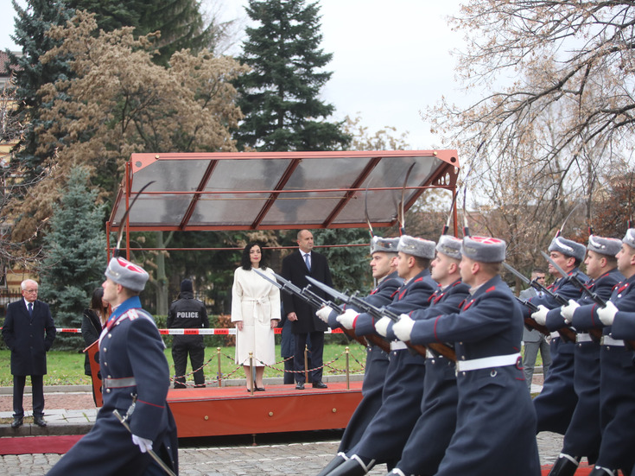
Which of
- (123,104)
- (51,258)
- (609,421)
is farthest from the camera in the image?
(123,104)

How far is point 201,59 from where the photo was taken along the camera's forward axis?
32.9 metres

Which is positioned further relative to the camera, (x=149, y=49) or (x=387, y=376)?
(x=149, y=49)

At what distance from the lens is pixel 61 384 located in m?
17.5

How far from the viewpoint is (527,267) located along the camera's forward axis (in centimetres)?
3544

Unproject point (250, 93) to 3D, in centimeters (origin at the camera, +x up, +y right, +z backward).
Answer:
(607, -284, -3780)

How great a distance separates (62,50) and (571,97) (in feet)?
69.2

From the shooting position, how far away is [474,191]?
61.1 feet

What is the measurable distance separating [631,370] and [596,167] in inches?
322

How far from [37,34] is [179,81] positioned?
6.39 meters

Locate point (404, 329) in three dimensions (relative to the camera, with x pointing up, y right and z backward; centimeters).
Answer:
(-58, 55, -570)

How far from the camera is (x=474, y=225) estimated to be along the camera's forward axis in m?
38.0

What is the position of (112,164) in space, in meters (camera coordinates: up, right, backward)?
(2.66, -7.42, -32.50)

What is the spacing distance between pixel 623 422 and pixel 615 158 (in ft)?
36.6

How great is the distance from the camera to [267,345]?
434 inches

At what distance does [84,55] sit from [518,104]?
19911 mm

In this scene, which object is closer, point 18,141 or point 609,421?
point 609,421

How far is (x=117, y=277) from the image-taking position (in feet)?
18.4

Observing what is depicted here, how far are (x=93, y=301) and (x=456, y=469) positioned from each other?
7.01 metres

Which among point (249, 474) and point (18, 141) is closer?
point (249, 474)

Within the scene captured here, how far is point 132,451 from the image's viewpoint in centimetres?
519

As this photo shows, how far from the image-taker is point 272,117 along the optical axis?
3668 cm

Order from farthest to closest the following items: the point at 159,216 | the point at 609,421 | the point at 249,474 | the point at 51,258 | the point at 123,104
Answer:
the point at 123,104
the point at 51,258
the point at 159,216
the point at 249,474
the point at 609,421
